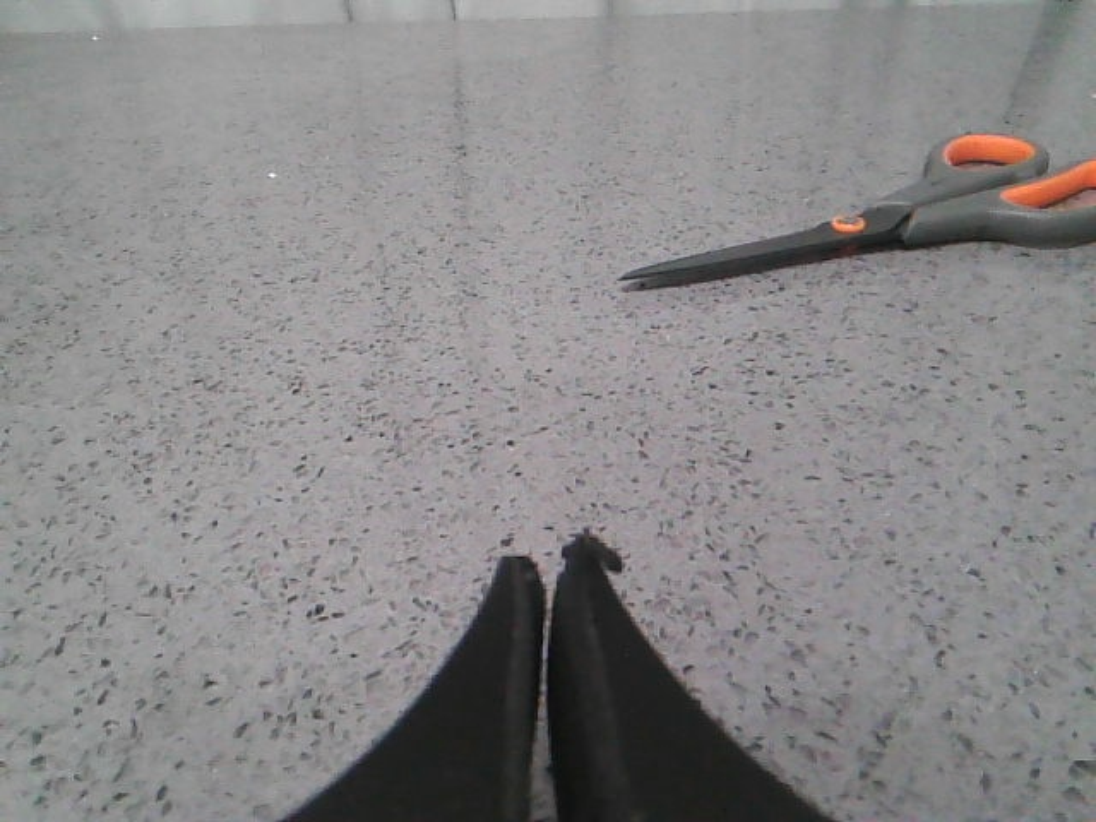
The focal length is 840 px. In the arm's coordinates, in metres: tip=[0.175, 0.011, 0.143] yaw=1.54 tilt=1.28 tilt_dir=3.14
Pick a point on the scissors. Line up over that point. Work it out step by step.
Scissors: at (983, 189)
Spot straight below the gripper: (555, 774)
Gap right in the image ~ 0.154 m
Gap up in the image ~ 0.211 m
Image right, in the arm's axes = (cos(yaw), sin(yaw)) = (cos(1.54), sin(1.54)) = (0.031, 1.000)
Image up, in the arm's axes = (-sin(yaw), cos(yaw)) = (-1.000, 0.031)
Move = gap right * image right + gap up * image up = 0.154 * (0.031, 1.000) + 0.211 * (-1.000, 0.031) = (-0.206, 0.161) m
Target = tip + move = (0.175, 0.011) + (-0.206, 0.161) = (-0.031, 0.172) m
Distance to move = sqrt((-0.206)**2 + 0.161**2) = 0.261 m
Lined up already (within 0.02 m)? 0.261 >= 0.02, so no
